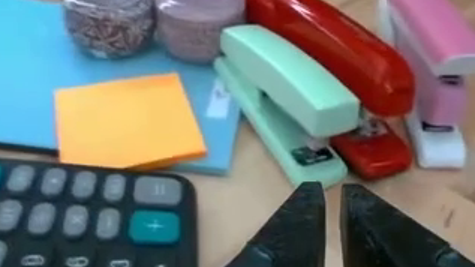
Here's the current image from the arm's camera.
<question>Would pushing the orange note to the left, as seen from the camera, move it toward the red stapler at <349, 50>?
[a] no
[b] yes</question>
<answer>[a]</answer>
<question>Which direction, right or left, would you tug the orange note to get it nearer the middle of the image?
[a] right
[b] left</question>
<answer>[a]</answer>
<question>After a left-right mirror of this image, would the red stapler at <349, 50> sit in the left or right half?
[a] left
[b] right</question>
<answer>[a]</answer>
